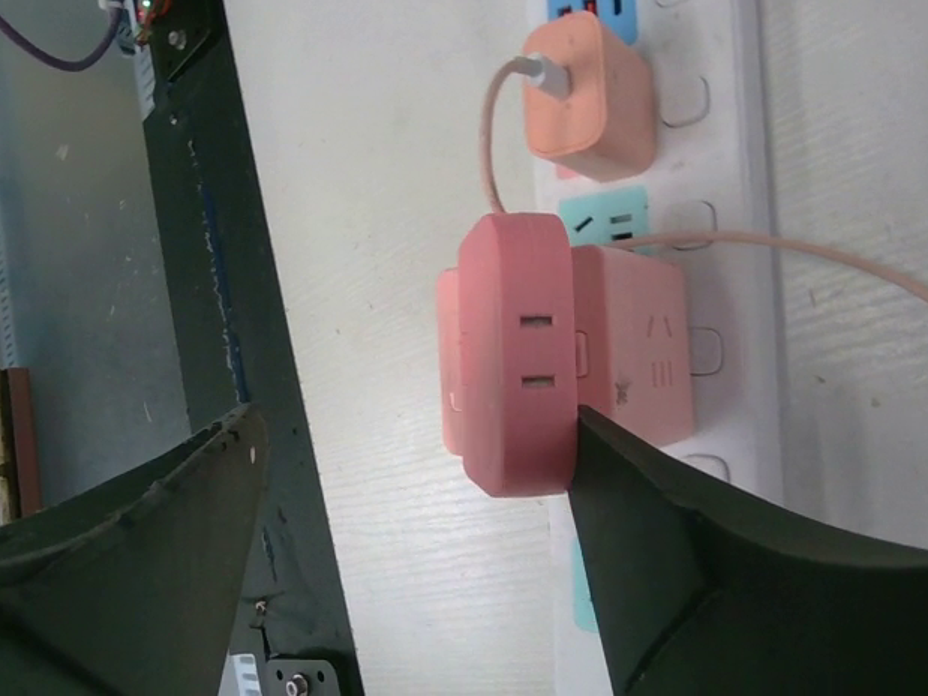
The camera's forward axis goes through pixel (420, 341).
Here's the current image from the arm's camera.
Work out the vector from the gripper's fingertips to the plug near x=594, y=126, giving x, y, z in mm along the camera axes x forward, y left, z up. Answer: (38, -52, 80)
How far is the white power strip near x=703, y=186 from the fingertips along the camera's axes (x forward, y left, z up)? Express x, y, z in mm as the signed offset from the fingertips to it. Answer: (58, -92, 68)
